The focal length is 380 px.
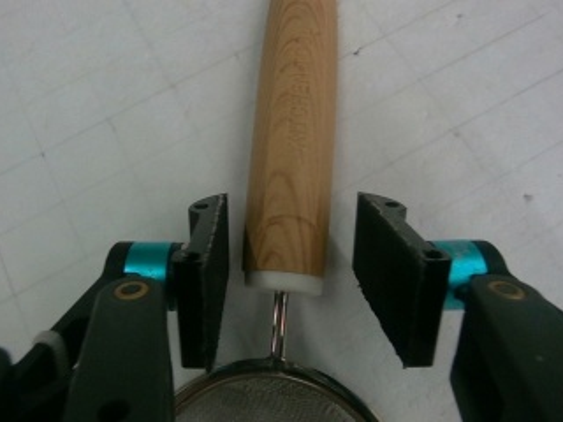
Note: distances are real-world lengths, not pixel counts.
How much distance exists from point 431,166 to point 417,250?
58 mm

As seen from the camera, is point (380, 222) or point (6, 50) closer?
point (380, 222)

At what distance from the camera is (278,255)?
9.5 cm

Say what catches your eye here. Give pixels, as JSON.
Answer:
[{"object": "mesh bowl", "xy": [273, 400]}]

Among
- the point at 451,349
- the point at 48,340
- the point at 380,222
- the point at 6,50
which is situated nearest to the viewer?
the point at 48,340

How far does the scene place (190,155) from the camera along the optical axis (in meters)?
0.121

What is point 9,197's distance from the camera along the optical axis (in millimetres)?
116

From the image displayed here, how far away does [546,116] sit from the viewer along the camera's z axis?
12.4cm

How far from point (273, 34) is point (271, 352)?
92 millimetres

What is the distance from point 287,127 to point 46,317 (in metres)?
0.089

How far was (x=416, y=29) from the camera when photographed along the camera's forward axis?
0.132 meters

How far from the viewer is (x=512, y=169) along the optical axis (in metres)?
0.120

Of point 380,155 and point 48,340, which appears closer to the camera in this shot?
point 48,340

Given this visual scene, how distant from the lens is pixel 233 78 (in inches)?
5.02

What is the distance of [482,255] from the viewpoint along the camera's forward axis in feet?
0.249

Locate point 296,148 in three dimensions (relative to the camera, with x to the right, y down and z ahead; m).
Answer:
(0.004, -0.017, 0.102)

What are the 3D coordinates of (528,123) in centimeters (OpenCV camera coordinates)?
(7.6, -2.7, 12.3)

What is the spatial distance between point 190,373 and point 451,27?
136mm
